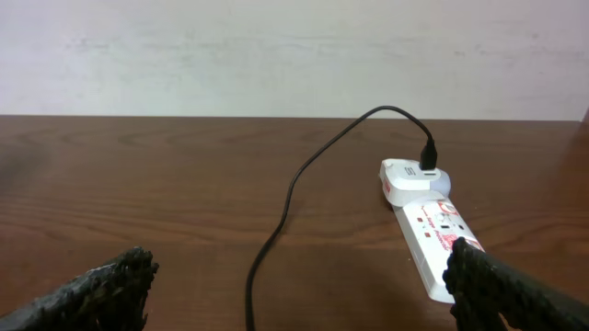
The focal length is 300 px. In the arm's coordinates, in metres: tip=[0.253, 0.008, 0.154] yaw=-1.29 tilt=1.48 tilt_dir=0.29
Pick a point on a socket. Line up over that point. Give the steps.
Socket: pixel (428, 233)
Where the gripper would land: below the image
Gap right in the image ≈ 0.126 m
Gap up in the image ≈ 0.151 m
Image right, in the arm's axes = (cos(yaw), sin(yaw)) = (cos(-1.29), sin(-1.29)) = (0.277, -0.961)
Image up, in the arm's axes = (-sin(yaw), cos(yaw)) = (0.961, 0.277)
Move = gap right · image right + gap up · image up = 0.126 · (0.277, -0.961) + 0.151 · (0.961, 0.277) = (0.180, -0.079) m
New position = tip + move = (0.253, 0.008) + (0.180, -0.079) = (0.433, -0.071) m
Length of the move = √(0.180² + (-0.079)²) = 0.197 m
Lined up to begin with (within 0.02 m)? 0.197 ≥ 0.02, so no
